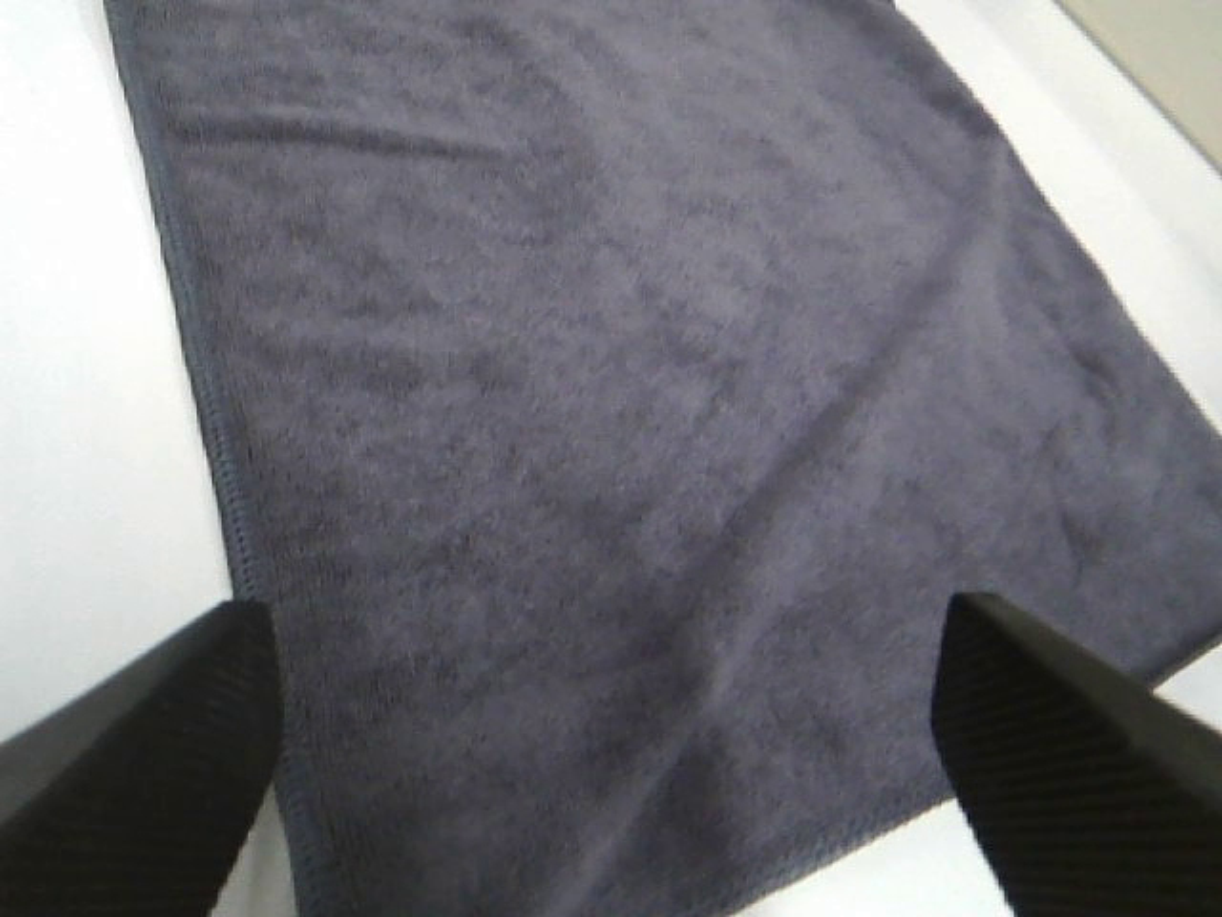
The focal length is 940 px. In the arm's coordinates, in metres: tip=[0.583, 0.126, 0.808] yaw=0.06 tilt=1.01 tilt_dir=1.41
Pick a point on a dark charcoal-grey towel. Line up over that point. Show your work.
Dark charcoal-grey towel: pixel (646, 344)
Spot straight below the gripper: (459, 802)
Gap right in the image ≈ 0.042 m
Gap up in the image ≈ 0.126 m
Image right, in the arm's axes = (cos(yaw), sin(yaw)) = (cos(0.06), sin(0.06)) = (0.998, 0.060)
Image up, in the arm's axes = (-sin(yaw), cos(yaw)) = (-0.060, 0.998)
Move = gap right · image right + gap up · image up = 0.042 · (0.998, 0.060) + 0.126 · (-0.060, 0.998) = (0.034, 0.128) m
Goal = tip + move = (0.583, 0.126) + (0.034, 0.128) = (0.617, 0.254) m
Distance to move = √(0.034² + 0.128²) = 0.132 m
Lined up already (within 0.02 m)? 0.132 ≥ 0.02, so no
